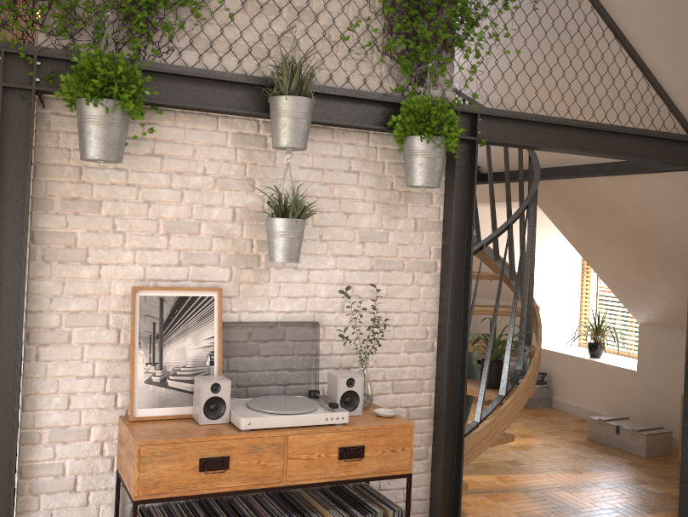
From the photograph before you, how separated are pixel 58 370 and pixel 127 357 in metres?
0.30

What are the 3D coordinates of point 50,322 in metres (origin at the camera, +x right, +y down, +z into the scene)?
(-1.26, 0.27, 3.23)

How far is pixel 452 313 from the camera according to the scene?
4069mm

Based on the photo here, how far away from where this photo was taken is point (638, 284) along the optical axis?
6845 millimetres

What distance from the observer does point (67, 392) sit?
328 cm

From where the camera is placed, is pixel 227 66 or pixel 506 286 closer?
pixel 227 66

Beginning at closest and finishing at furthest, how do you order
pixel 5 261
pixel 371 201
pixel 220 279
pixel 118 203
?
pixel 5 261
pixel 118 203
pixel 220 279
pixel 371 201

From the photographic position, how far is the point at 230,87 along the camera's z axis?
348 centimetres

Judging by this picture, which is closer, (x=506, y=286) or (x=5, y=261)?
(x=5, y=261)

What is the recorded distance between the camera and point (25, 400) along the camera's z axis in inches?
126

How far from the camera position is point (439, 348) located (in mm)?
4065

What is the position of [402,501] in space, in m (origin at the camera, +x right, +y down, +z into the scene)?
(0.31, 1.28, 4.04)

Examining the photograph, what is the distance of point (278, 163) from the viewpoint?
364 centimetres

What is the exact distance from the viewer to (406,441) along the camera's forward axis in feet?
11.5

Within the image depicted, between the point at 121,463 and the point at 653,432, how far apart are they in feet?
16.9

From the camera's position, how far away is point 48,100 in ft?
10.4

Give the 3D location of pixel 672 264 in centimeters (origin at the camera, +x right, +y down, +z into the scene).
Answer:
(268, 5, 622)

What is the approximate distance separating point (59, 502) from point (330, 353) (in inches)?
55.3

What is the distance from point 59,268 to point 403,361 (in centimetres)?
179

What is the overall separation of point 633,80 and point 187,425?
3.46 meters

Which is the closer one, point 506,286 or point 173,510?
point 173,510

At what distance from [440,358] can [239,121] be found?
5.36 feet

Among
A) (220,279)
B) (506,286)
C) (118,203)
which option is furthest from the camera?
(506,286)
